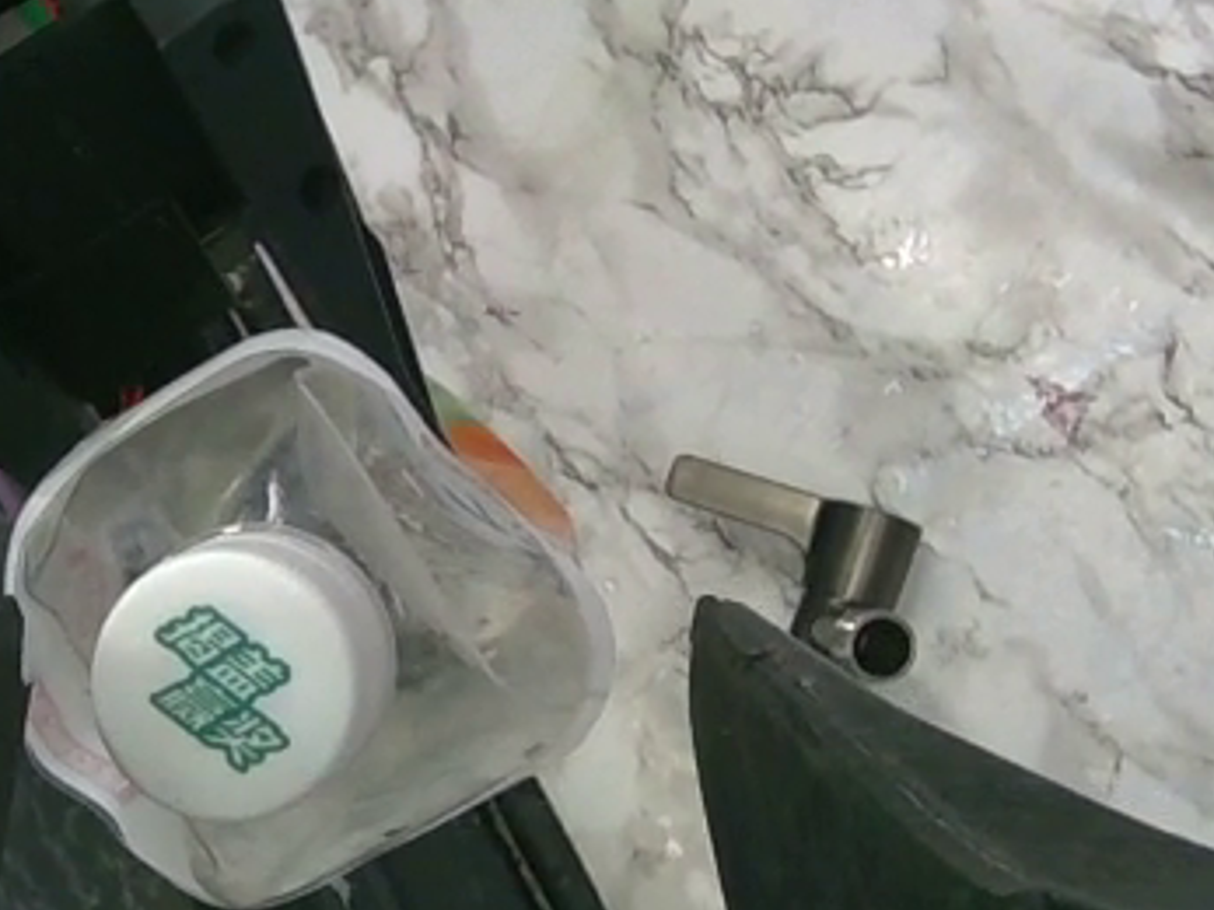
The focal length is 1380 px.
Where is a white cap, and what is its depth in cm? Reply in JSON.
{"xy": [243, 659], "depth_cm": 14.1}
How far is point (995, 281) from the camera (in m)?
0.441
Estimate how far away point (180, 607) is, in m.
0.142
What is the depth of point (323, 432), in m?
0.190
